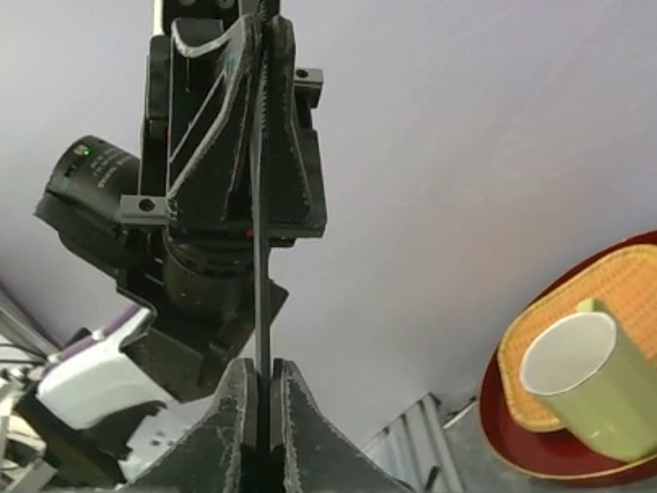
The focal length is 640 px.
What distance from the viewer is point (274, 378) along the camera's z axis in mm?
128

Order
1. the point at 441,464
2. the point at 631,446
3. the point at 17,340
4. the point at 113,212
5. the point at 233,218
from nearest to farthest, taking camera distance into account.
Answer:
the point at 233,218 < the point at 113,212 < the point at 631,446 < the point at 441,464 < the point at 17,340

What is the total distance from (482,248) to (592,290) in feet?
0.435

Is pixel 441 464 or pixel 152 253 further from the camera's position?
pixel 441 464

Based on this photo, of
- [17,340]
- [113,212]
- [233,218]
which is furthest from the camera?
[17,340]

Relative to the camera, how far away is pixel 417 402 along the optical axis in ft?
2.733

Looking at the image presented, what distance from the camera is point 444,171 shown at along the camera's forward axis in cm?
74.0

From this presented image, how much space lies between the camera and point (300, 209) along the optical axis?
9.04 inches

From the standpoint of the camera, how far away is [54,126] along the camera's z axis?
2.258ft

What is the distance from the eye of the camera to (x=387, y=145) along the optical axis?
2.390 ft

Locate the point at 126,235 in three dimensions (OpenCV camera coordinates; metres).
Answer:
(-0.105, -0.006, 0.322)

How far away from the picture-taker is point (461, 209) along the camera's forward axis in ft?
2.477

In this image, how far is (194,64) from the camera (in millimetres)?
247

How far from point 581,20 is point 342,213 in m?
0.320

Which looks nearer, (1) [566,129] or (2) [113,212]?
(2) [113,212]

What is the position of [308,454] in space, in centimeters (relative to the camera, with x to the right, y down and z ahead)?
(-0.3, 2.9, 8.8)

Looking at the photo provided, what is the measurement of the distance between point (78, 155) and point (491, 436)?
0.497 m

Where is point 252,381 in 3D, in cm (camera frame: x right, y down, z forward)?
(-1.5, 2.7, 12.4)

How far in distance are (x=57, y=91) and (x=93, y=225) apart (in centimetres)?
42.0

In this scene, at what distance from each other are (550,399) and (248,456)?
0.441m

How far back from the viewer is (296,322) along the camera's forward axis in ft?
2.604

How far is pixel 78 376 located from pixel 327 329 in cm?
37.5

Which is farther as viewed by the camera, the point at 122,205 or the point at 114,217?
the point at 114,217
